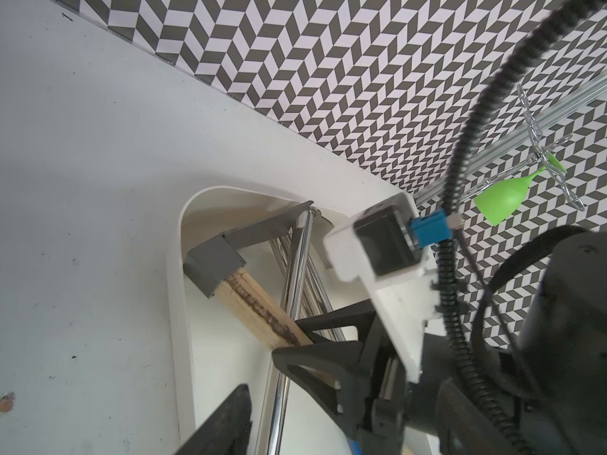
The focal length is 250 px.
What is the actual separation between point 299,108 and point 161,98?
0.788 ft

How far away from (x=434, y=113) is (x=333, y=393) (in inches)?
24.51

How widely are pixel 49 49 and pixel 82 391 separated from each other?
1.084 feet

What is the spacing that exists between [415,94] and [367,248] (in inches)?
20.96

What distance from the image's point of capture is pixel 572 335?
0.087 m

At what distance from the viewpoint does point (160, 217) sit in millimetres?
302

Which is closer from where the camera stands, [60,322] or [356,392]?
[356,392]

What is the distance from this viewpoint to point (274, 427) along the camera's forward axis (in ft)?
0.784

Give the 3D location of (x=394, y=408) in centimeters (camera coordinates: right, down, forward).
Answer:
(4.8, 9.0, 12.6)

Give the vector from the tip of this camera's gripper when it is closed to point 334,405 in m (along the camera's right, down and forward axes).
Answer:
(0.012, 0.061, 0.079)

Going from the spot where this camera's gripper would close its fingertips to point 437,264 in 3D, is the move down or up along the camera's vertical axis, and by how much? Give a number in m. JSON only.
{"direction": "up", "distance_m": 0.037}

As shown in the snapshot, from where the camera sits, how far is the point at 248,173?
0.423m

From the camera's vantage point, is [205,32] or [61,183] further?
[205,32]

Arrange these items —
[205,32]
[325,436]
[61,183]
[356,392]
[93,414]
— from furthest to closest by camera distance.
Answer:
[205,32] > [325,436] > [61,183] > [93,414] > [356,392]

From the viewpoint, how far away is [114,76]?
13.78 inches

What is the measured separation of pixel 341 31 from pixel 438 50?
19.3 cm

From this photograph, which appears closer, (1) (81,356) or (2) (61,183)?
(1) (81,356)

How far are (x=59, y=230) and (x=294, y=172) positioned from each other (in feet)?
1.123

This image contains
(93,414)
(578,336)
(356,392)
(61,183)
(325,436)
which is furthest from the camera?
(325,436)

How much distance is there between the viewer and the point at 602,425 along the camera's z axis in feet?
0.289

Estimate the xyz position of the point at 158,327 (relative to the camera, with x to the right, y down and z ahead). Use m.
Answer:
(-0.135, 0.089, 0.250)

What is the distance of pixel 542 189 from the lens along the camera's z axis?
636mm

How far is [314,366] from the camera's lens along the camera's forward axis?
0.552ft

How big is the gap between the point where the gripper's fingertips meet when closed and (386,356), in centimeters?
7.6

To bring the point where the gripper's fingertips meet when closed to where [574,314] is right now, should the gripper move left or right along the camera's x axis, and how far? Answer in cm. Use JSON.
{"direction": "right", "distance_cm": 9.4}

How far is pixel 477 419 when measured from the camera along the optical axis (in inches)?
2.51

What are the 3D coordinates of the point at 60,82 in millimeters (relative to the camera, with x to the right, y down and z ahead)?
(-253, -142, 306)
